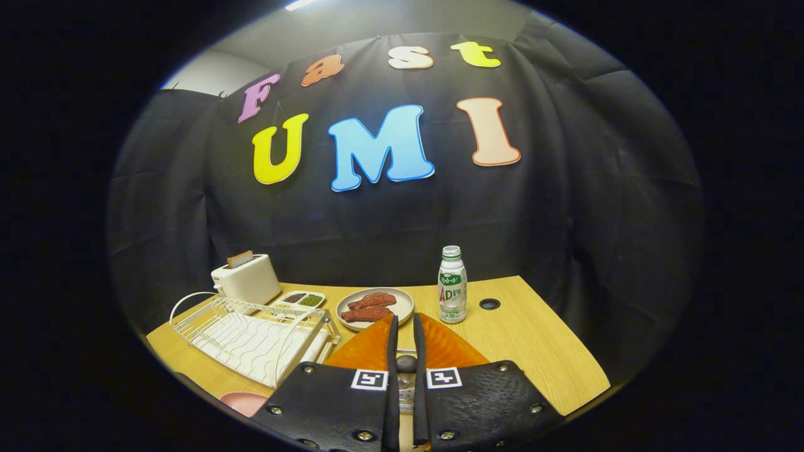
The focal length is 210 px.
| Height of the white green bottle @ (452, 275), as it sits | 182 mm |
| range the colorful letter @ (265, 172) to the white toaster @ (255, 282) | 470 mm |
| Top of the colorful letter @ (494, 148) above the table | 654 mm |
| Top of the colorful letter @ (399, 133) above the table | 610 mm |
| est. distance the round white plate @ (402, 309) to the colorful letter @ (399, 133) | 564 mm |
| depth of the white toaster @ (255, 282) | 473 mm |
